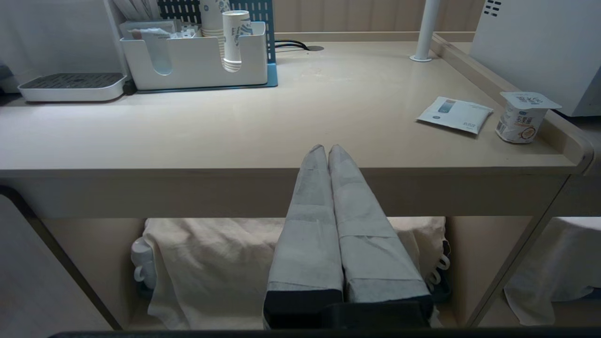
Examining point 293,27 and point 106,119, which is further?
point 293,27

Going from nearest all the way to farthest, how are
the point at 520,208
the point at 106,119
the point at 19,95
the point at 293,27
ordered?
the point at 520,208, the point at 106,119, the point at 19,95, the point at 293,27

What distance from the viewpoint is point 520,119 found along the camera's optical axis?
1.413 feet

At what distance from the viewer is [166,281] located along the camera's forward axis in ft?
2.389

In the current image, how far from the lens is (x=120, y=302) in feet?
2.307

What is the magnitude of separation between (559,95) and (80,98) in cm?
86.2

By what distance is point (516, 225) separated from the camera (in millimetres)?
519

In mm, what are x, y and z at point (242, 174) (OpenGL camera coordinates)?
(-79, -1, -418)

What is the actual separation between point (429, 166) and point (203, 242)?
536 millimetres

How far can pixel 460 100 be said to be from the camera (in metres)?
0.568

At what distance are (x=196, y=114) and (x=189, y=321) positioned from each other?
0.502 meters

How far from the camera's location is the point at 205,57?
0.606 m

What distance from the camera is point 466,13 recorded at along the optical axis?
918 millimetres

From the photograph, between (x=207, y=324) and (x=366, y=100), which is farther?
(x=207, y=324)

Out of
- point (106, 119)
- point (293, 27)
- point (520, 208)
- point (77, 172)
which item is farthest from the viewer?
point (293, 27)

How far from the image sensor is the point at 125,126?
51.5 centimetres

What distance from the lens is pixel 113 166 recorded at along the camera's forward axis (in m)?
0.419

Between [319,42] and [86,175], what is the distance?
0.752 meters

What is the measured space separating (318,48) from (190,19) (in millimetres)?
379

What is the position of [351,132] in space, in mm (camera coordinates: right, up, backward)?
(82, 65, -488)

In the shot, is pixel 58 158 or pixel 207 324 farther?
pixel 207 324

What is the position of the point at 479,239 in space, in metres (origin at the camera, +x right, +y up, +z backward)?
(0.371, -0.136, -0.631)

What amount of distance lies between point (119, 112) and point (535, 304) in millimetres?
1013
